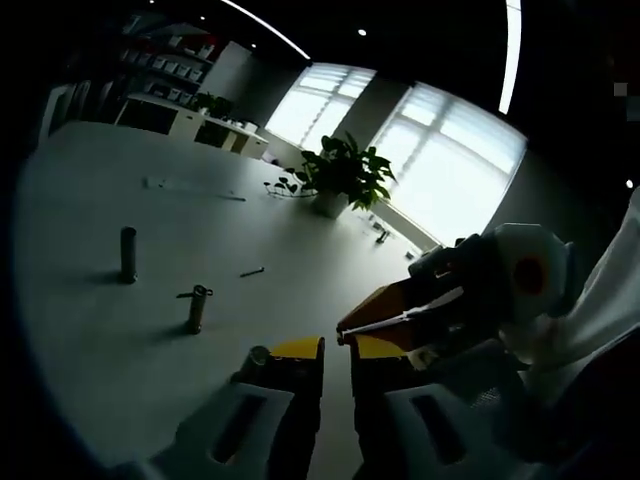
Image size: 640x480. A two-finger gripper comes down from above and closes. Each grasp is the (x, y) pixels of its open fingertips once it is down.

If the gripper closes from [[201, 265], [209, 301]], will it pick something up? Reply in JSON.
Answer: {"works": false, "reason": "finger_hits_object"}

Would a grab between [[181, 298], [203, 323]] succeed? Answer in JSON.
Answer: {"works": true}

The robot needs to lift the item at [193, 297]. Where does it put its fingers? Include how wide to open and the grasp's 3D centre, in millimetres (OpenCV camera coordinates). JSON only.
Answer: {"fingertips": [[188, 288], [200, 335]], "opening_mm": 58, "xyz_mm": [-137, 64, 168]}

